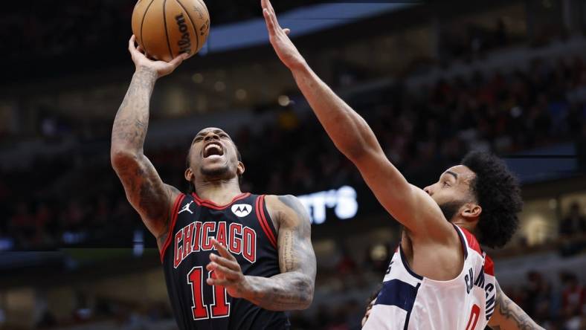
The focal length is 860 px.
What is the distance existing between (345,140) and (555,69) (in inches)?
606

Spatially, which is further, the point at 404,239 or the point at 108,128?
the point at 108,128

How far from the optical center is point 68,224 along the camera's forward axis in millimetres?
20906

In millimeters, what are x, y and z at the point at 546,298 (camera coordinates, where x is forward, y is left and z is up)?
(13523, -4003, -2104)

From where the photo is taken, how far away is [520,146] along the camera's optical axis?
1594 cm

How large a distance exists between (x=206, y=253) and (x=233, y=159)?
2.29 ft

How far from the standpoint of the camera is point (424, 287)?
405 cm

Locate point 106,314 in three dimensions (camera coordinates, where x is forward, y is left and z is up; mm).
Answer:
(21125, 4587, -3671)

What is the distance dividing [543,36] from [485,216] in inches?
663

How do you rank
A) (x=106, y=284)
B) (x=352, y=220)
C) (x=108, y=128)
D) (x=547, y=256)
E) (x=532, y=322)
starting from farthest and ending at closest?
(x=108, y=128) > (x=106, y=284) > (x=352, y=220) > (x=547, y=256) > (x=532, y=322)

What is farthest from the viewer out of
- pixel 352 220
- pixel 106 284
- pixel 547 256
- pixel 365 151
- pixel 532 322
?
pixel 106 284

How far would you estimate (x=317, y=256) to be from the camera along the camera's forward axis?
64.6ft

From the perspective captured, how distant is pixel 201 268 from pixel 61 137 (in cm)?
2287

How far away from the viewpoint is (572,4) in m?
21.0

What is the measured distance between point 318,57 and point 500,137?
9.79 meters

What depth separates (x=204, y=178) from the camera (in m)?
4.91

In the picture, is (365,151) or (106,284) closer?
(365,151)

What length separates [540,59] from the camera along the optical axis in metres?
19.4

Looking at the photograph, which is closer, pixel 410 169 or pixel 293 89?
pixel 410 169

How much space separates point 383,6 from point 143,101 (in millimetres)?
19032

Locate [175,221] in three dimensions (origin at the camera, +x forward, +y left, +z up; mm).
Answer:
(4730, 646, -310)

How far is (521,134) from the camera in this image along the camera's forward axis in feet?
52.7

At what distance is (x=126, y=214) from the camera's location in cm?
2025
